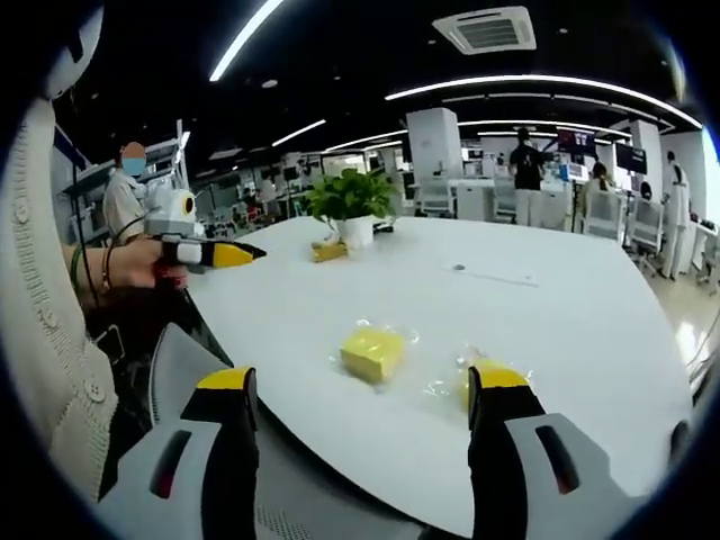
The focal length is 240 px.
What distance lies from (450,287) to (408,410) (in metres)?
0.365

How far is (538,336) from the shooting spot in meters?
0.344

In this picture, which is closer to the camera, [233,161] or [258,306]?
[258,306]

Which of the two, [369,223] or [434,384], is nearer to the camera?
[434,384]

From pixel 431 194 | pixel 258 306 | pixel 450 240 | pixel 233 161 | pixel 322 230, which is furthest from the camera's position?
pixel 233 161

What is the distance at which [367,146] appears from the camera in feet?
17.568

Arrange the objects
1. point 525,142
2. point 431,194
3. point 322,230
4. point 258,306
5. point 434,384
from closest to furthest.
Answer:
point 434,384 → point 258,306 → point 322,230 → point 525,142 → point 431,194

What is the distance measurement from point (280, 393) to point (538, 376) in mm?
422

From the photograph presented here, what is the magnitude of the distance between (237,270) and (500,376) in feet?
3.588

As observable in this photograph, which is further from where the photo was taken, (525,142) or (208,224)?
(208,224)

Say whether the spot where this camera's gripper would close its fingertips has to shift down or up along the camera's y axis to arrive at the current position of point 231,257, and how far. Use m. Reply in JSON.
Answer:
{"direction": "up", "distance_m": 0.067}

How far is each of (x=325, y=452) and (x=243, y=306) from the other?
0.528 meters

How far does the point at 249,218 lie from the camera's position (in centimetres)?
557.0

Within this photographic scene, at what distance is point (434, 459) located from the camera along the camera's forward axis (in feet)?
0.668

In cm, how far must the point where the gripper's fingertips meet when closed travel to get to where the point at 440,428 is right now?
21.6

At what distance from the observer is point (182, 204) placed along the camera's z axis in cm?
25.2

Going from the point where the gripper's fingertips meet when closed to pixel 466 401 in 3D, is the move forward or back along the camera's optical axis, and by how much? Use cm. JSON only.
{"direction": "forward", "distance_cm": 14.8}

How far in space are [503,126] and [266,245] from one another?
6.301 meters

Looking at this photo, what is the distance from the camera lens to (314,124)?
15.182 feet

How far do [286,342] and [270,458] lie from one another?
0.881 ft

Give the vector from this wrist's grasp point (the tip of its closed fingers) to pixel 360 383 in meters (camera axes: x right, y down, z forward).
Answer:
(-0.014, 0.132, 0.220)

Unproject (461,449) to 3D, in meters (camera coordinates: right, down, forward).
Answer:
(0.122, 0.225, 0.207)

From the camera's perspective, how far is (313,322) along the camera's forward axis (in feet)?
1.739

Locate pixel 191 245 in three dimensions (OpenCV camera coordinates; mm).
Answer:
(-213, -26, 241)

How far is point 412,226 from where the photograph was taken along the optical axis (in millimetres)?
1194

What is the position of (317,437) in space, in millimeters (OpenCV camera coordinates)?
(-61, 234, 258)

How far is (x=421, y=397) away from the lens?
0.985ft
